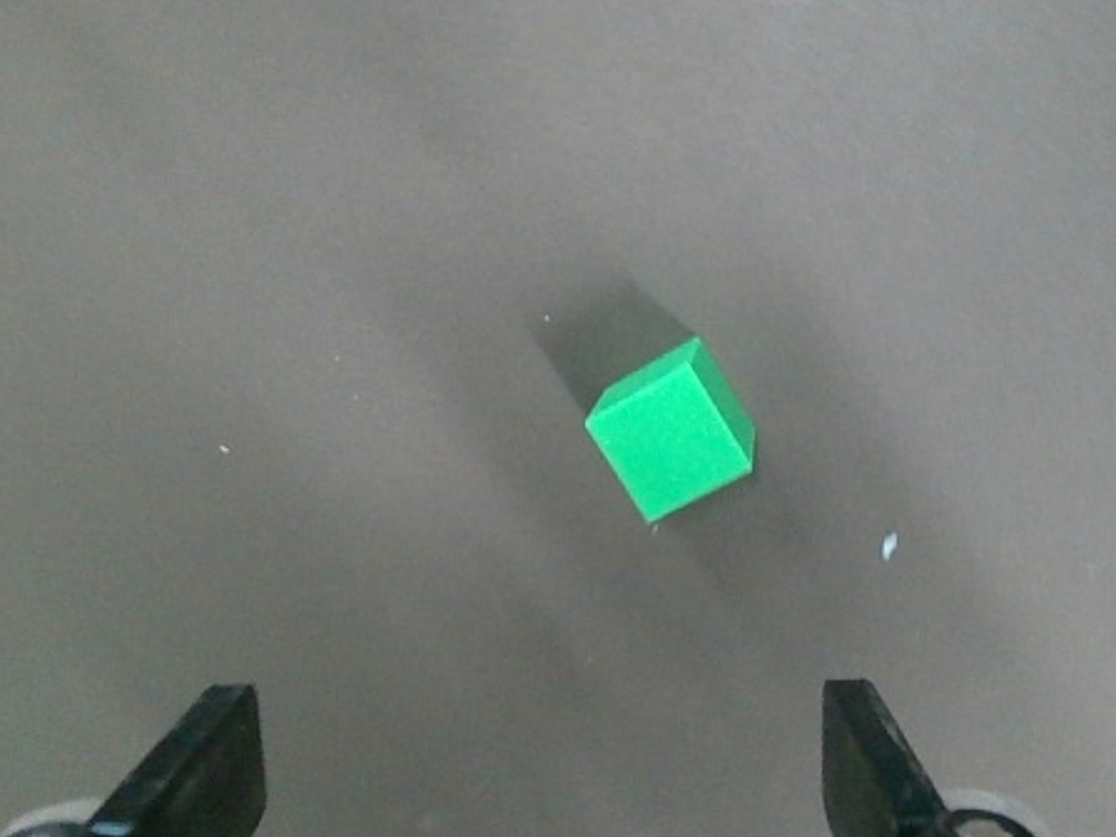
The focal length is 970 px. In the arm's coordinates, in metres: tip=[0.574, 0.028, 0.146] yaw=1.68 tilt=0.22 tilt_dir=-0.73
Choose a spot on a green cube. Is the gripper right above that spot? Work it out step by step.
Green cube: pixel (673, 427)
Where the gripper would land: (636, 506)
Gap right in the image ≈ 0.011 m
Gap up in the image ≈ 0.024 m
Image right, in the arm's axes = (cos(yaw), sin(yaw)) = (cos(1.68), sin(1.68)) = (-0.109, 0.994)
Image up, in the arm's axes = (-sin(yaw), cos(yaw)) = (-0.994, -0.109)
Move = gap right × image right + gap up × image up = 0.011 × (-0.109, 0.994) + 0.024 × (-0.994, -0.109) = (-0.025, 0.008) m
Target = tip + move = (0.574, 0.028) + (-0.025, 0.008) = (0.549, 0.036) m
Length of the move = √((-0.025)² + 0.008²) = 0.026 m
Lined up (within 0.02 m)? 0.026 ≥ 0.02, so no
